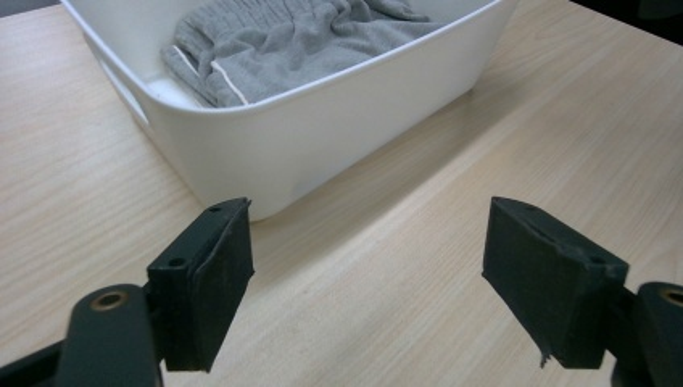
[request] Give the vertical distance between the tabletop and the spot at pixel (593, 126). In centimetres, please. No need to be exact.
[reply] 0
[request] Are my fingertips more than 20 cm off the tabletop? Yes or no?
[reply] No
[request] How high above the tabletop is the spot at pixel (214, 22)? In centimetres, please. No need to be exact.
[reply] 5
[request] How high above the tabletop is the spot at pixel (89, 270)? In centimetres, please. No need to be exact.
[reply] 0
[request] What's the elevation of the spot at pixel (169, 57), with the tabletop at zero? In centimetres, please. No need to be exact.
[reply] 2
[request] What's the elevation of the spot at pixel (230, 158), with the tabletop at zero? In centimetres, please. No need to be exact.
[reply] 6
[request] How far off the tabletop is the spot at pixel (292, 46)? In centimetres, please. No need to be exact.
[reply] 3
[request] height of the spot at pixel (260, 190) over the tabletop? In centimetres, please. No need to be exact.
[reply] 3
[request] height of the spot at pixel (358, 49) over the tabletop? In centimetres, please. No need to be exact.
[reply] 2
